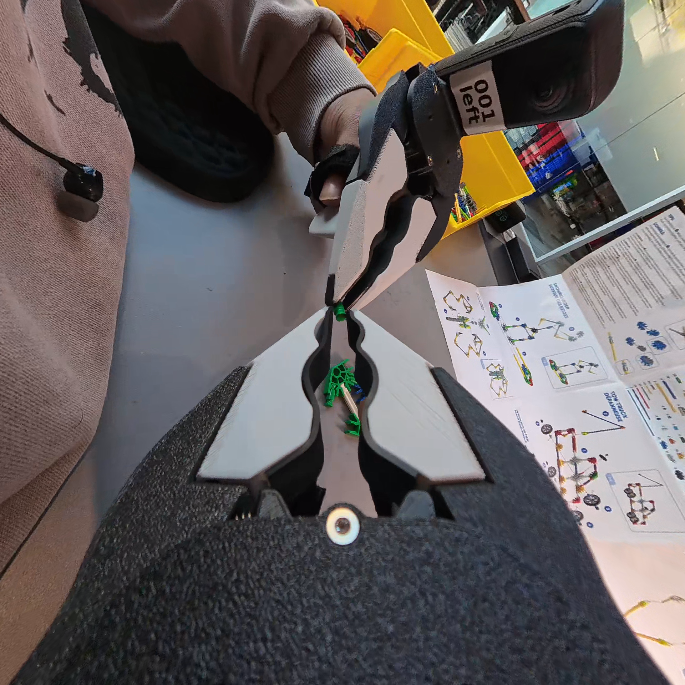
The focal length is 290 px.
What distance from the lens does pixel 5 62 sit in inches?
3.46

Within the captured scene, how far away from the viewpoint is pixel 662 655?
32.4 centimetres

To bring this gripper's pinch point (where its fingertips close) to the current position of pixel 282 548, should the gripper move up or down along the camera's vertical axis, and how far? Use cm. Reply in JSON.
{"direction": "down", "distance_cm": 4.9}

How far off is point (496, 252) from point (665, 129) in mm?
4468

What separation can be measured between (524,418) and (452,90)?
0.401 m

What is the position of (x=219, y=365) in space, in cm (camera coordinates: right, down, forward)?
(-7.7, 1.4, 17.9)

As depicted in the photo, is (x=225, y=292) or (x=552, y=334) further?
(x=552, y=334)

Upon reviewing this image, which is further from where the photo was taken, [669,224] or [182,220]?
[669,224]

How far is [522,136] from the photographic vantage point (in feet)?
14.505

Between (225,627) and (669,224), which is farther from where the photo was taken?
(669,224)

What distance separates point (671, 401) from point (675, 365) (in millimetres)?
44

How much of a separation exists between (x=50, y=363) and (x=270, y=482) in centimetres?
9.2

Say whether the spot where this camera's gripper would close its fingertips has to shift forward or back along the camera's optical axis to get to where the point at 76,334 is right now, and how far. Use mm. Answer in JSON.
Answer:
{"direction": "back", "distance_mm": 39}

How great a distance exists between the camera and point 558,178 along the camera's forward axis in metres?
4.048

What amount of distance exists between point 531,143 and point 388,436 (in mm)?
5731

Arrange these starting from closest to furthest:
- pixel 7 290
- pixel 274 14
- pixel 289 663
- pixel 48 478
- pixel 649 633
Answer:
pixel 289 663 < pixel 7 290 < pixel 48 478 < pixel 274 14 < pixel 649 633

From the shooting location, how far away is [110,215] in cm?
14.2

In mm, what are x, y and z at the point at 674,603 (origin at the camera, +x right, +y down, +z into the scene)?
(377, 297, 327)

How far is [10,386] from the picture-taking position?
8.1 cm

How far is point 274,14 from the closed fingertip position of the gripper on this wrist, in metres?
0.212

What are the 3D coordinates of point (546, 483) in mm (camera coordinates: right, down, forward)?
(45, 31, 63)

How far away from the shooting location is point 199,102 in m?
0.216

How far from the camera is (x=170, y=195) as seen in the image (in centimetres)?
19.7

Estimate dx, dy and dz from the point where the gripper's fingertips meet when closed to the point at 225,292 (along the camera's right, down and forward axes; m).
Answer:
(-0.081, -0.020, 0.046)

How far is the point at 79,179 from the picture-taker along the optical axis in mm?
113

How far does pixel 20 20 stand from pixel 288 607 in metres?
0.180

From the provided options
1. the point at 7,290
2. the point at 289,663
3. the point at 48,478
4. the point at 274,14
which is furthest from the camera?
the point at 274,14
